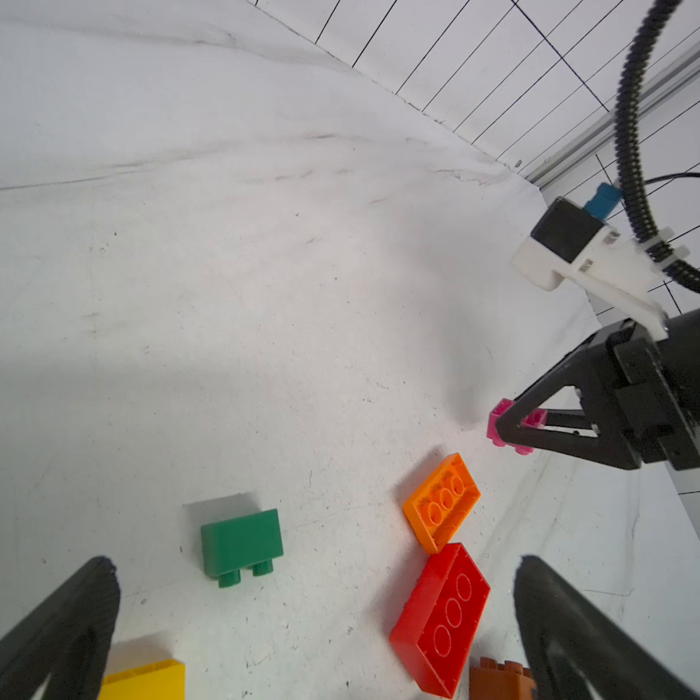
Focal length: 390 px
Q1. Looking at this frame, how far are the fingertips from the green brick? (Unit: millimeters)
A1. Around 82 mm

